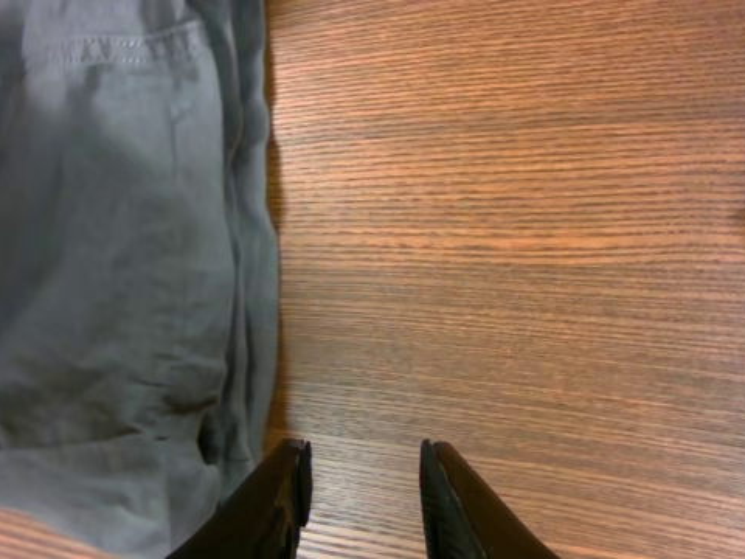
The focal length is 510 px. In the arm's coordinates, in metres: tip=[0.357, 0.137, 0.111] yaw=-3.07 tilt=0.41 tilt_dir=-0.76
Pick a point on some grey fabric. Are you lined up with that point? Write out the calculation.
Grey fabric: pixel (75, 239)
Spot straight below the gripper: (449, 325)
Error right in the picture ≈ -0.198 m
Error up in the picture ≈ 0.033 m
Picture right, in the arm's axes = (cos(yaw), sin(yaw)) = (cos(-3.07), sin(-3.07)) = (-0.997, -0.072)
Picture up, in the arm's axes = (-sin(yaw), cos(yaw)) = (0.072, -0.997)
Move = error right × picture right + error up × picture up = -0.198 × (-0.997, -0.072) + 0.033 × (0.072, -0.997) = (0.200, -0.019) m
Goal = tip + move = (0.357, 0.137) + (0.200, -0.019) = (0.557, 0.118) m
Length of the move = √(0.200² + (-0.019)²) = 0.201 m
Lined up (within 0.02 m)? 0.201 ≥ 0.02, so no
